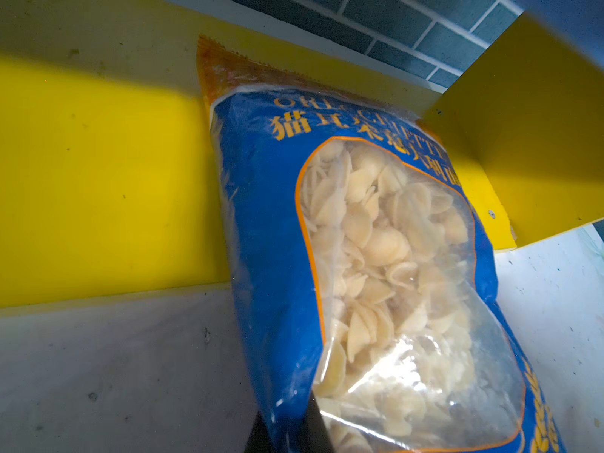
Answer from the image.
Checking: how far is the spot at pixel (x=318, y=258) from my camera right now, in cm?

About 8.6 centimetres.

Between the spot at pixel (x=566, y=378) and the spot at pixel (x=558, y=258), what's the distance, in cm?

About 14.9 centimetres.

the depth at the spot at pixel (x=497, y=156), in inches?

About 11.7 inches.

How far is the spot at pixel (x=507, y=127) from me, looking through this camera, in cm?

About 29.1 centimetres.

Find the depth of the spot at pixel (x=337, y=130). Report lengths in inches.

About 4.9 inches.

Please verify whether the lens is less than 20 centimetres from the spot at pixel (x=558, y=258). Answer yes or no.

No.

